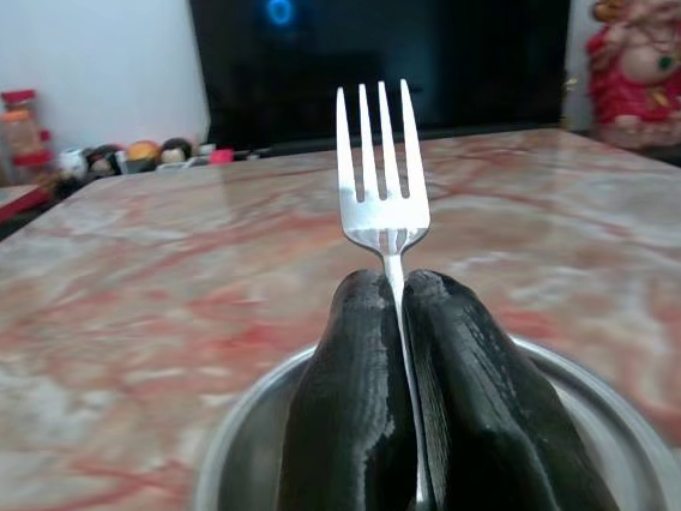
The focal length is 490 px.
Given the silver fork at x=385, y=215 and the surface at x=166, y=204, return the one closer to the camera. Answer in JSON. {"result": "silver fork at x=385, y=215"}
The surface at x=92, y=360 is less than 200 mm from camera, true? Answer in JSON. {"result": false}
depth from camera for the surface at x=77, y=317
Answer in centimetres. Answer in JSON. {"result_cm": 40.9}
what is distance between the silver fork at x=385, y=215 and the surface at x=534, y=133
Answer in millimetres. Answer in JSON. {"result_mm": 865}
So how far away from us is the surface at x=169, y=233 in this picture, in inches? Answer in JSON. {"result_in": 22.8}
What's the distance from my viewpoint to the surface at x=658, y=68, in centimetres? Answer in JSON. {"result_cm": 132.6}
